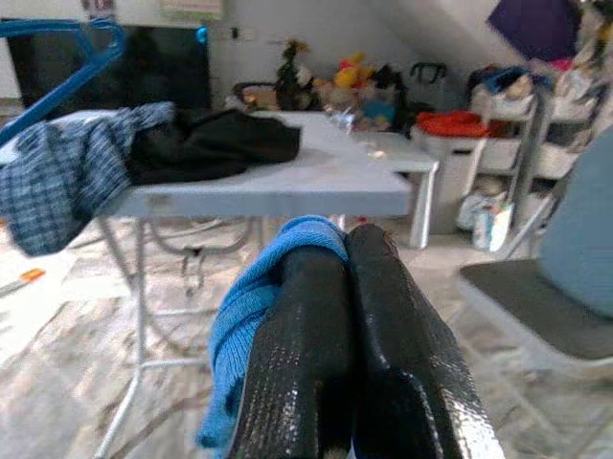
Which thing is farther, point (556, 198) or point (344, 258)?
point (556, 198)

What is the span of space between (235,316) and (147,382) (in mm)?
1172

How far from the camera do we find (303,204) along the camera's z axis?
0.567m

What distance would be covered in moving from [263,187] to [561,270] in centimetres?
75.8

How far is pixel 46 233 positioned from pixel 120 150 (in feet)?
0.460

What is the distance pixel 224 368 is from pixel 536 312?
0.910m

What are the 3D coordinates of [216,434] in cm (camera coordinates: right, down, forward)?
(-1.8, 4.3, 8.1)

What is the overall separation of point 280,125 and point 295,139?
36 mm

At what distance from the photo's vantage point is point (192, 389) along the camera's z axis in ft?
3.545

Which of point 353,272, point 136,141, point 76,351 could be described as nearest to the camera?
point 353,272

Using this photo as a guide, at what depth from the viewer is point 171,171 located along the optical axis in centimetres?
54.3

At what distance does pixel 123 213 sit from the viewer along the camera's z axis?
1.734ft

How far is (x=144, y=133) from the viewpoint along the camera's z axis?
559 millimetres

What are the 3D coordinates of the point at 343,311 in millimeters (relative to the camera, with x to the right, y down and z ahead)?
(6, 14, 65)

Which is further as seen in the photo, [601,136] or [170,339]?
[170,339]

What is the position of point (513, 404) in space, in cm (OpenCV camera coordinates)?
(57.4, 49.0, 106.8)

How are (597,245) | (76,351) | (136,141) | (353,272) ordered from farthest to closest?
(76,351) → (597,245) → (136,141) → (353,272)

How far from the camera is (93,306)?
1.385 meters

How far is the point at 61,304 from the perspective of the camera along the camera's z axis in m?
1.398

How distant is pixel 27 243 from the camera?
0.473 meters

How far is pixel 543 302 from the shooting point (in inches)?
33.39

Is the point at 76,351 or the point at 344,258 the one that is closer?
the point at 344,258

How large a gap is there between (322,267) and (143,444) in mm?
1078
